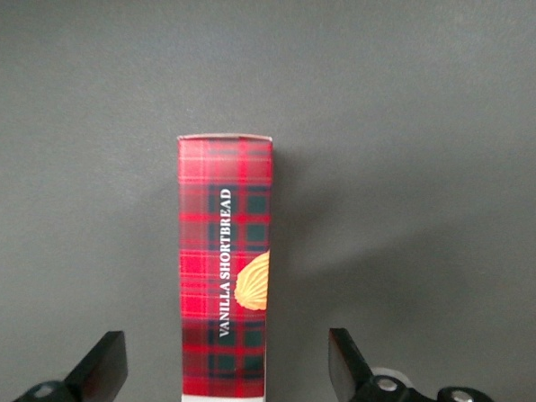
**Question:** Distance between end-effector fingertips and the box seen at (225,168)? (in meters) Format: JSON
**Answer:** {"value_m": 0.076}

